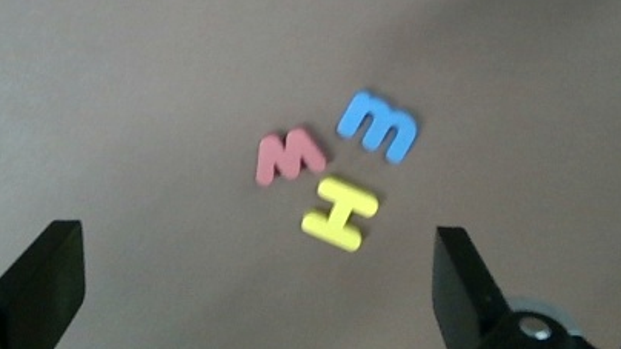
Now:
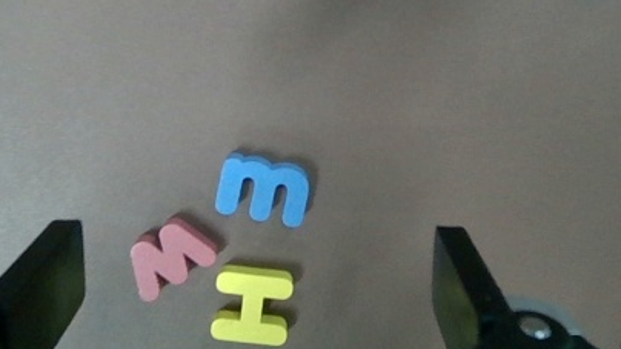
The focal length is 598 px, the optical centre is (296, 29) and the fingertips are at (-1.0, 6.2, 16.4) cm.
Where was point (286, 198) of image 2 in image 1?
[395, 138]
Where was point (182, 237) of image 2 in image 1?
[303, 143]
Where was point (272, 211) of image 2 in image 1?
[381, 145]
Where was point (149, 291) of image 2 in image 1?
[265, 176]
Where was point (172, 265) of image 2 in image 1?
[289, 162]
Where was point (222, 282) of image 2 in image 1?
[322, 187]
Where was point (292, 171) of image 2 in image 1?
[406, 118]
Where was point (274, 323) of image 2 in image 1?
[352, 232]
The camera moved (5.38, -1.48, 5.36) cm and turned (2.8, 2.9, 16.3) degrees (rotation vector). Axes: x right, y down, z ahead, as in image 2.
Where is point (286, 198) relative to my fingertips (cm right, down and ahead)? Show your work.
In image 1: (395, 138)
Lens distortion: small
With the camera's turn undone = (395, 138) rotated by (-2.8, -2.9, -16.3) degrees = (396, 139)
Parallax in x = 396 - 286 = 110 px
Pixels from centre = 396 - 296 = 100 px
Depth = (focal length × move right - pixels from centre × move ahead) / parallax = (598 × 5.38 - 100 × 5.36) / 110 = (3217.24 - 536) / 110 = 2681.24 / 110 = 24.4 cm
Right of the camera = (x - centre x) × depth / focal length = (286 - 296) × 24.4 / 598 = -0.4 cm
Down from the camera = (y - centre y) × depth / focal length = (198 - 29) × 24.4 / 598 = 6.9 cm
Offset = (right, down, depth) - fingertips = (-0.4, 6.9, 24.4) - (-1.0, 6.2, 16.4) = (0.6, 0.7, 8.0) cm
Between the fingers? no
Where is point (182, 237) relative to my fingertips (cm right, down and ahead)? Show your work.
In image 1: (303, 143)
Lens distortion: small
With the camera's turn undone = (303, 143) rotated by (-2.8, -2.9, -16.3) degrees = (309, 171)
Parallax in x = 309 - 182 = 127 px
Pixels from centre = 309 - 296 = 13 px
Depth = (focal length × move right - pixels from centre × move ahead) / parallax = (598 × 5.38 - 13 × 5.36) / 127 = (3217.24 - 69.68) / 127 = 3147.56 / 127 = 24.8 cm
Right of the camera = (x - centre x) × depth / focal length = (182 - 296) × 24.8 / 598 = -4.7 cm
Down from the camera = (y - centre y) × depth / focal length = (237 - 29) × 24.8 / 598 = 8.6 cm
Offset = (right, down, depth) - fingertips = (-4.7, 8.6, 24.8) - (-1.0, 6.2, 16.4) = (-3.7, 2.4, 8.4) cm
Between the fingers? no
